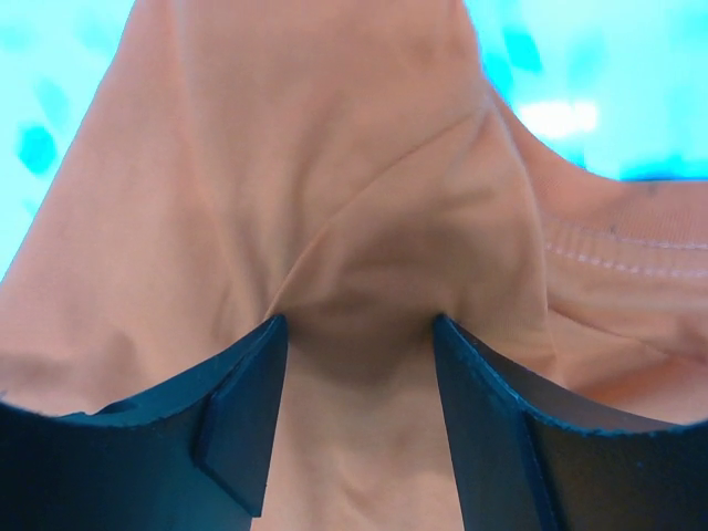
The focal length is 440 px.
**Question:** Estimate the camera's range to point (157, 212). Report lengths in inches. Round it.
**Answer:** 6in.

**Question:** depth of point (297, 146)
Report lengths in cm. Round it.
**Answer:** 13cm.

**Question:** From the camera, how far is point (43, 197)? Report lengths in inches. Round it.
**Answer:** 6in.

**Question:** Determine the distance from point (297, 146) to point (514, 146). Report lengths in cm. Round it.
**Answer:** 7cm.

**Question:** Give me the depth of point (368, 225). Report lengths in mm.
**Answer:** 135mm.

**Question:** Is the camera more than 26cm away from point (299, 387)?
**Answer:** No.

